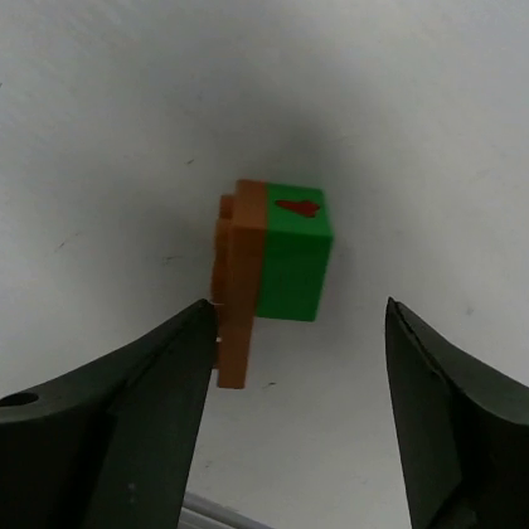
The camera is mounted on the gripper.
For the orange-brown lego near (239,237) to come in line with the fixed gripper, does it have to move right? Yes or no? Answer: Yes
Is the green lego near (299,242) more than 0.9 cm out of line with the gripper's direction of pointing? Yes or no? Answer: Yes
